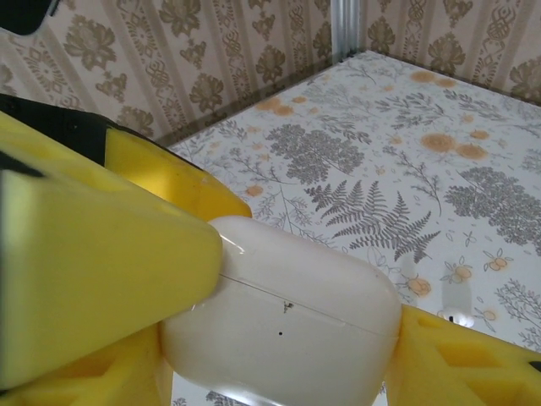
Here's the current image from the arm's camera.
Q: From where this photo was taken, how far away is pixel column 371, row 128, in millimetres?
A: About 481mm
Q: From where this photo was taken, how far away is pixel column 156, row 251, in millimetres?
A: About 63mm
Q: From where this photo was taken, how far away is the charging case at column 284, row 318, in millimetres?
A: About 75mm
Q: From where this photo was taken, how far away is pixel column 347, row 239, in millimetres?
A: About 354mm
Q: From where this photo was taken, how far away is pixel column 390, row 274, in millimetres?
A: About 318mm
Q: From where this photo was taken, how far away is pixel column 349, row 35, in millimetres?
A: About 687mm
